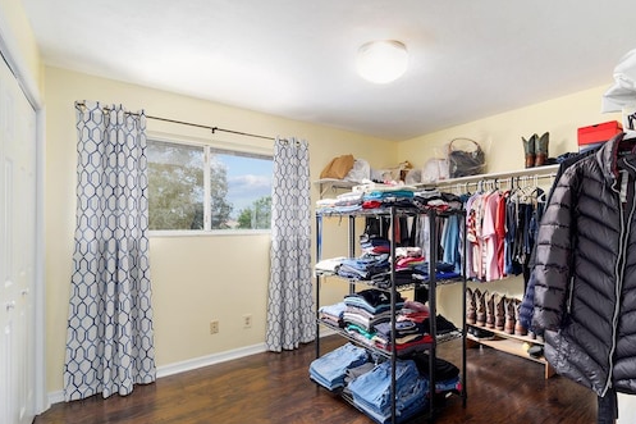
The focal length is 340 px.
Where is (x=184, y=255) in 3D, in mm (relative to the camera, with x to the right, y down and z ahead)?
(-1177, 403, 3206)

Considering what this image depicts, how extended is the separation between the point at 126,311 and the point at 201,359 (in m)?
0.85

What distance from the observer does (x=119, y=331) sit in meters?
2.73

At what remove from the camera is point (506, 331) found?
9.87 feet

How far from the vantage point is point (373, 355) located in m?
2.64

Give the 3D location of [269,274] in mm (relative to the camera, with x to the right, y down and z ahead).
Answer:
(-483, 660, 3581)

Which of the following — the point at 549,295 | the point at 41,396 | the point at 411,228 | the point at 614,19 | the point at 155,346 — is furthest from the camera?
the point at 411,228

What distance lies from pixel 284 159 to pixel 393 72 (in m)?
1.68

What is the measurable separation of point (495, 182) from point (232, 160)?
2.71m

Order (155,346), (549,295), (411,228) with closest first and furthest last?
(549,295) < (155,346) < (411,228)

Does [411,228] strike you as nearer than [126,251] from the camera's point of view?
No

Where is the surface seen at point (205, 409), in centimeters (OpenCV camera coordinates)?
(-79, 141, 245)

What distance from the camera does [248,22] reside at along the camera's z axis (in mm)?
2071

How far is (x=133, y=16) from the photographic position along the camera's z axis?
82.2 inches

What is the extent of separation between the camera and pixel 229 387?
2.76 meters

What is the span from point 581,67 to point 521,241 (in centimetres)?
140

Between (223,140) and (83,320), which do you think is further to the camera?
(223,140)

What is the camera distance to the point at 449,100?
10.2 feet

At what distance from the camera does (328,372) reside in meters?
2.55

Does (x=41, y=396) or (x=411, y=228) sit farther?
(x=411, y=228)

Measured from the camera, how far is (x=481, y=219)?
9.65 feet

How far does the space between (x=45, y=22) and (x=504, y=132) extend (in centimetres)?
367

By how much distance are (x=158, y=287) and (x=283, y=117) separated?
2.06m
